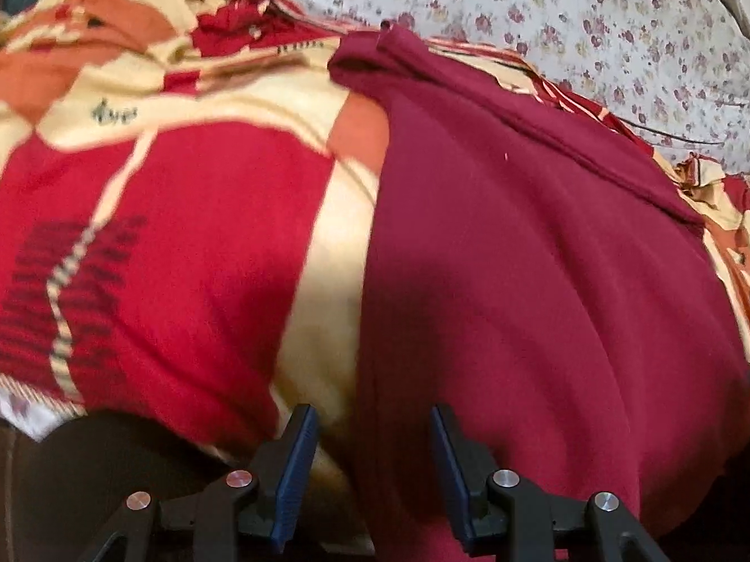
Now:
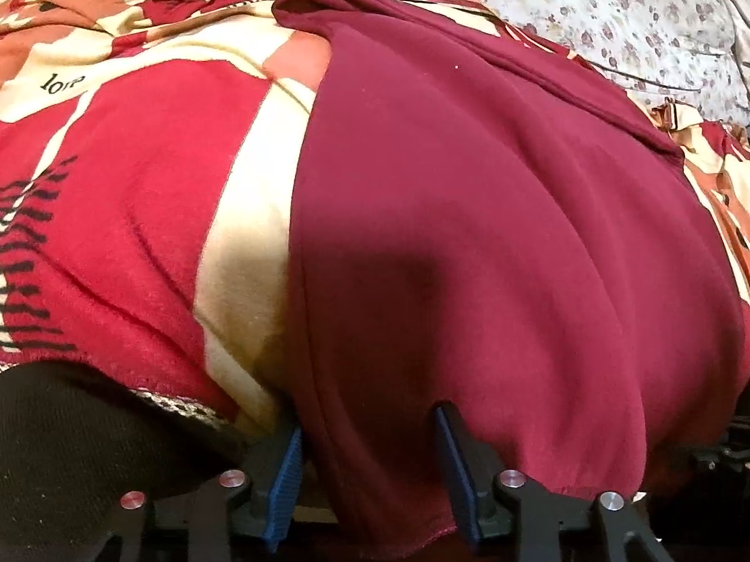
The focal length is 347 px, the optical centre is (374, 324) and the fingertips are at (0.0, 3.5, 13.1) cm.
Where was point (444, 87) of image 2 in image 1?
[492, 178]
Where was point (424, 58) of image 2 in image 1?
[474, 143]
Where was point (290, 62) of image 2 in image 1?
[351, 136]
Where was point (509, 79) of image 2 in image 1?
[546, 157]
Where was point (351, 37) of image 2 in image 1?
[407, 112]
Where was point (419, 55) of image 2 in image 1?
[468, 138]
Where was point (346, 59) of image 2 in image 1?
[404, 139]
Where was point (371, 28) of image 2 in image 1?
[425, 101]
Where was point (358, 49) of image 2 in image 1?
[415, 128]
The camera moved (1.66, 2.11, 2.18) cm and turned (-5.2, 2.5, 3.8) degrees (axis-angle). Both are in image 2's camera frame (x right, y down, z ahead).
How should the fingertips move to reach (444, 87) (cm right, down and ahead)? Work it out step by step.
Match in image 1: (492, 178)
Lens distortion: too large to triangulate
Depth by eye ≈ 14.4 cm
Right of the camera ≈ 3.5 cm
Down from the camera ≈ -12.0 cm
Offset = (right, down, depth) - fingertips = (3.5, -12.0, 14.4) - (0.0, 3.5, 13.1) = (3.5, -15.5, 1.3) cm
If I closed now, would that point be between the fingertips? no
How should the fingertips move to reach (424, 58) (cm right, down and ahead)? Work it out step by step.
Match in image 1: (474, 143)
Lens distortion: too large to triangulate
Depth by eye ≈ 15.0 cm
Right of the camera ≈ 2.7 cm
Down from the camera ≈ -14.8 cm
Offset = (right, down, depth) - fingertips = (2.7, -14.8, 15.0) - (0.0, 3.5, 13.1) = (2.7, -18.3, 1.9) cm
If I closed now, would that point be between the fingertips? no
